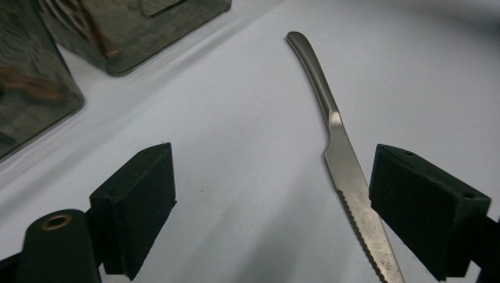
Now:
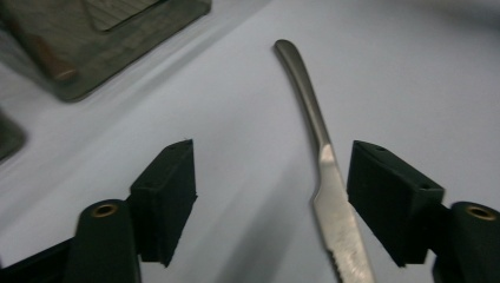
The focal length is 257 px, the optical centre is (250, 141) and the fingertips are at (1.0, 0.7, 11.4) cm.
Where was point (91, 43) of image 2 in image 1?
[139, 25]
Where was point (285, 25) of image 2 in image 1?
[296, 21]
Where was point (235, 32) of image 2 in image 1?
[252, 26]
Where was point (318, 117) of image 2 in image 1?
[328, 93]
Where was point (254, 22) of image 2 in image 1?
[268, 18]
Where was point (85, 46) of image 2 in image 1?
[134, 28]
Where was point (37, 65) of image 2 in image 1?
[96, 42]
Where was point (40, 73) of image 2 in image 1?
[97, 50]
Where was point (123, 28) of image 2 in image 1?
[164, 15]
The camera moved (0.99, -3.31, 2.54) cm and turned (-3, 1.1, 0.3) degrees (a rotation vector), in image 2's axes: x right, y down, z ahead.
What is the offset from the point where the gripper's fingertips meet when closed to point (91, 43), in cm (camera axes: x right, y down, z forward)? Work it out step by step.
Same point in image 1: (139, 25)
Lens distortion: small
With the camera's turn undone = (139, 25) rotated by (3, -1.1, -0.3) degrees = (129, 8)
Parallax in x = 129 - 91 = 38 px
Pixels from centre = 129 - 250 = -121 px
Depth = (focal length · move right - pixels from centre · move ahead) / parallax = (257 · 0.99 - (-121) · 2.54) / 38 = (254.43 - (-307.34)) / 38 = 561.77 / 38 = 14.8 cm
Right of the camera ≈ -9.3 cm
Down from the camera ≈ -5.8 cm
Offset = (right, down, depth) - fingertips = (-9.3, -5.8, 14.8) - (1.0, 0.7, 11.4) = (-10.3, -6.5, 3.4) cm
Would closing now pinch that exact spot? no
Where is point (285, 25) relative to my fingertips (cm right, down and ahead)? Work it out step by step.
Same point in image 1: (296, 21)
Lens distortion: small
With the camera's turn undone = (296, 21) rotated by (3, -1.1, -0.3) degrees = (291, 4)
Parallax in y = 4 - 25 = -21 px
Pixels from centre = 4 - 141 = -137 px
Depth = (focal length · move down - pixels from centre · move ahead) / parallax = (257 · (-3.31) - (-137) · 2.54) / (-21) = (-850.67 - (-347.98)) / (-21) = -502.69 / (-21) = 23.9 cm
Right of the camera ≈ 3.4 cm
Down from the camera ≈ -11.0 cm
Offset = (right, down, depth) - fingertips = (3.4, -11.0, 23.9) - (1.0, 0.7, 11.4) = (2.4, -11.7, 12.5) cm
Would closing now pinch that exact spot? no
